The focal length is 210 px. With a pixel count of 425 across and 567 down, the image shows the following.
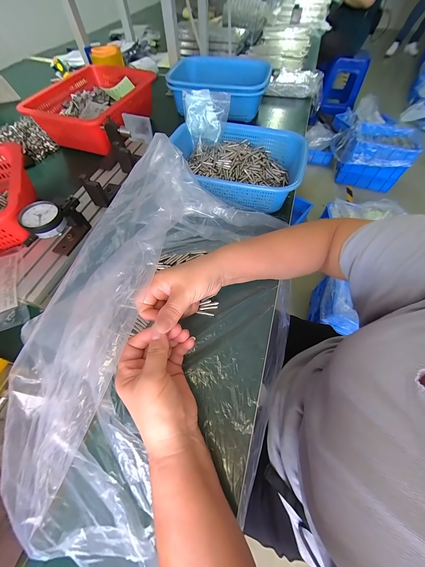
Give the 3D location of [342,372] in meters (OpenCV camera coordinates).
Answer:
(0.154, 0.106, 0.245)

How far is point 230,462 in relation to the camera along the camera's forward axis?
237mm

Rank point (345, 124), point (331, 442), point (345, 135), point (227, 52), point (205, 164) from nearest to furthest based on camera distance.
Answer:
point (331, 442)
point (205, 164)
point (227, 52)
point (345, 135)
point (345, 124)

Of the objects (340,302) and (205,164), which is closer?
(205,164)

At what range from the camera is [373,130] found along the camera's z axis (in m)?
1.395

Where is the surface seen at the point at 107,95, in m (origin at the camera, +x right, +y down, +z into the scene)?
(-0.286, -0.511, 0.562)

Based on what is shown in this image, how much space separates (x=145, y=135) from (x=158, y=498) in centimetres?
57.7

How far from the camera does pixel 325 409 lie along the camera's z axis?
240 millimetres

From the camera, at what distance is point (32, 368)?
20.3cm

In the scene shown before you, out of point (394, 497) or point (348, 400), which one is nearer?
point (394, 497)

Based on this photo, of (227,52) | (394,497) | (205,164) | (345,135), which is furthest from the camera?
(345,135)

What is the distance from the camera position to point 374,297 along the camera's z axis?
0.277 m

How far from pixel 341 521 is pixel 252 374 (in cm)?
14.4

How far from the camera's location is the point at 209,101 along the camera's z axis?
429mm

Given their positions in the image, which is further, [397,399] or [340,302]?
[340,302]

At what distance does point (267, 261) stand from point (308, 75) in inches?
29.89

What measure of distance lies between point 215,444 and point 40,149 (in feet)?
2.542

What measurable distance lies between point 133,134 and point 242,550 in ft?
2.137

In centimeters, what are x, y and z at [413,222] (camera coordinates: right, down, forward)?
(23.0, -7.0, 23.6)

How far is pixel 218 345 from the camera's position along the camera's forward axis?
299 millimetres

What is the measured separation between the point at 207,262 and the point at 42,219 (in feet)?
0.832

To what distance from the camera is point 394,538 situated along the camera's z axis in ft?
0.458

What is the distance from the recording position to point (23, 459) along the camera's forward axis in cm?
16.8
